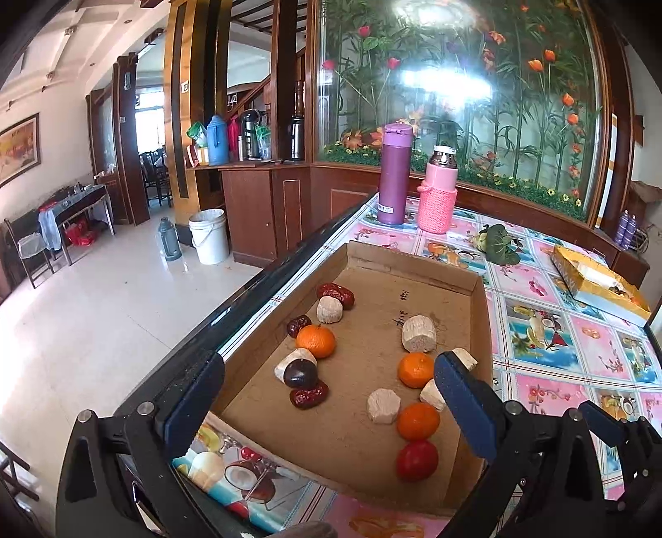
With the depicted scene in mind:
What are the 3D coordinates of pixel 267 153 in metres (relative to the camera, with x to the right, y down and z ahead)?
(-0.414, -0.833, 1.520)

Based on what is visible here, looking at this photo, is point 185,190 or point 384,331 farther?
point 185,190

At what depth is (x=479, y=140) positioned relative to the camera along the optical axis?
1.062 m

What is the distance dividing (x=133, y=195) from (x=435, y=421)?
386.1 cm

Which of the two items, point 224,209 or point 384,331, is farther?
point 224,209

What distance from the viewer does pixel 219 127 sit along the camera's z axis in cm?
136.6

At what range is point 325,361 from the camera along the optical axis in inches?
9.20

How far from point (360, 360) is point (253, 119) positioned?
5.965 feet

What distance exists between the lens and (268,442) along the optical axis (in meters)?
0.164

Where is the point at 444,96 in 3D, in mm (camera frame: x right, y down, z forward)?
(615, -975, 998)

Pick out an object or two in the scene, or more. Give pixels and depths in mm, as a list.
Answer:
- pink knit-sleeved bottle (440, 192): 457 mm
- dark plum (300, 373): 181 mm
- purple flask (395, 174): 484 mm
- red tomato (416, 460): 130 mm
- shallow cardboard tray (414, 264): 344 mm

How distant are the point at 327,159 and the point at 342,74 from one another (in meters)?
0.558

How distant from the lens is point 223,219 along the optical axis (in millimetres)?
1735

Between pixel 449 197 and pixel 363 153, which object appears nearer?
pixel 449 197

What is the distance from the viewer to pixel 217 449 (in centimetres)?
15.2

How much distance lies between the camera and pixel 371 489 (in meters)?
0.132

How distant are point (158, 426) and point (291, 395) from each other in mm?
147

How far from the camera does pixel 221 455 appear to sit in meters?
0.148
